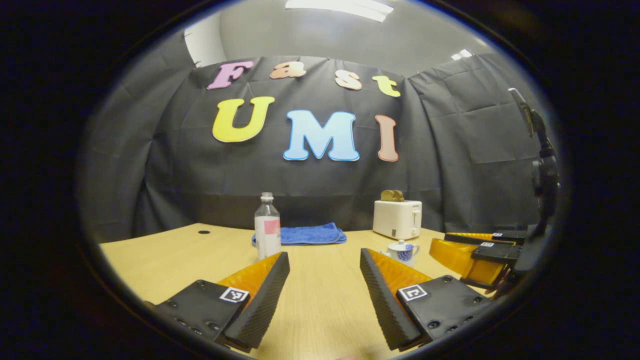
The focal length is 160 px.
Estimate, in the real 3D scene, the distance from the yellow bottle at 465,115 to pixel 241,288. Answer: No yellow bottle visible.
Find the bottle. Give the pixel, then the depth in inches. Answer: 267,227, 13.6 inches
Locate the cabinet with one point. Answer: Not in frame.
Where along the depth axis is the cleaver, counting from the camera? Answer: No cleaver in this image.
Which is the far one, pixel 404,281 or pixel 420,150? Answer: Pixel 420,150.
